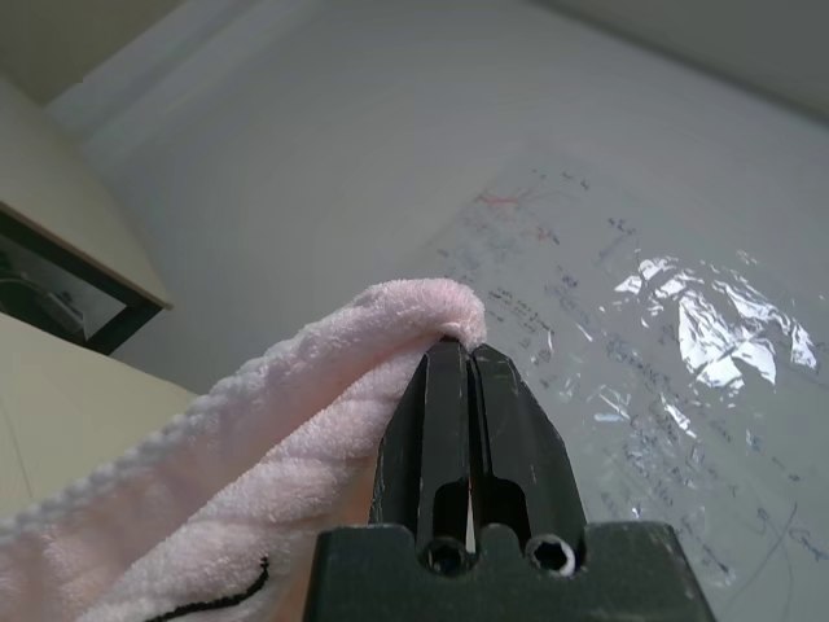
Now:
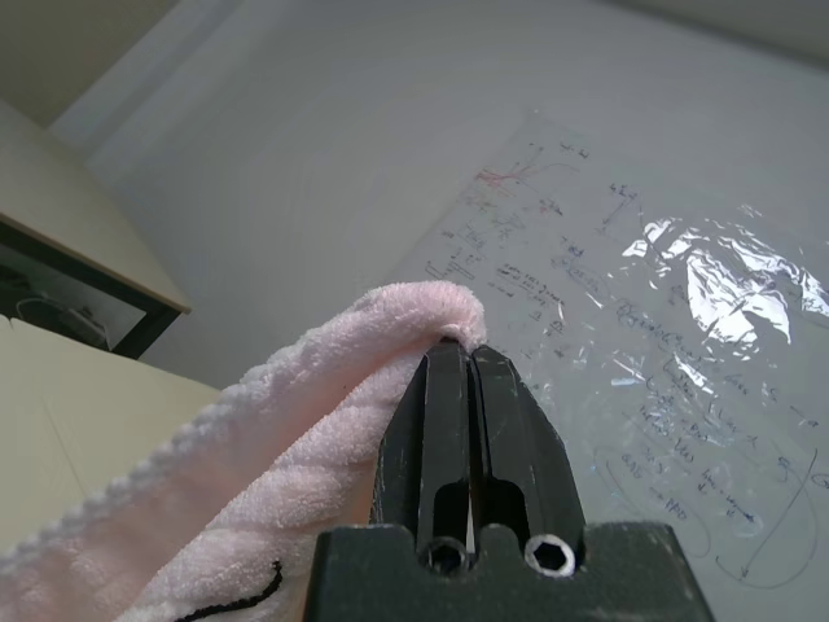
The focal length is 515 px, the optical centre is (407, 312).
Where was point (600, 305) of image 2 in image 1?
[590, 338]
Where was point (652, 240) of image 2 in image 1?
[647, 277]
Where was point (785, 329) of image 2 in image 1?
[772, 379]
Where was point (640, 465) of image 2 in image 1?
[618, 505]
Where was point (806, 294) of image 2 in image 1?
[795, 346]
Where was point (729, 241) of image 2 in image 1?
[723, 286]
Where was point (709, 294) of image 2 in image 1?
[699, 337]
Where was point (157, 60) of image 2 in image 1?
[164, 50]
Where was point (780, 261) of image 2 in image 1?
[772, 310]
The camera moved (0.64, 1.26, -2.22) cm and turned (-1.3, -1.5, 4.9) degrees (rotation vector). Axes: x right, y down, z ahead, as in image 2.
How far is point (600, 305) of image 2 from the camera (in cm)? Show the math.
In image 1: (590, 338)
Lens distortion: small
With the camera's turn undone = (590, 338) rotated by (1.3, 1.5, -4.9) degrees = (606, 310)
Parallax in x = 606 - 600 = 6 px, too small to triangulate
Depth by eye ≈ 117.4 cm
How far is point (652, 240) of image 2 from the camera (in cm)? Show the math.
In image 1: (647, 277)
Lens distortion: small
With the camera's turn undone = (647, 277) rotated by (1.3, 1.5, -4.9) degrees = (660, 243)
Parallax in x = 660 - 652 = 8 px, too small to triangulate
Depth by eye ≈ 118.3 cm
